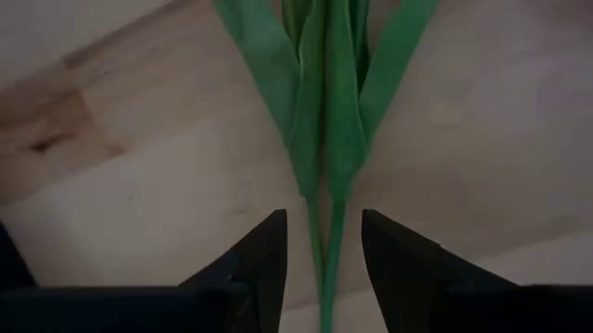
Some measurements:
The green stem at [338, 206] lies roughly 0.8 in from the fingertips.
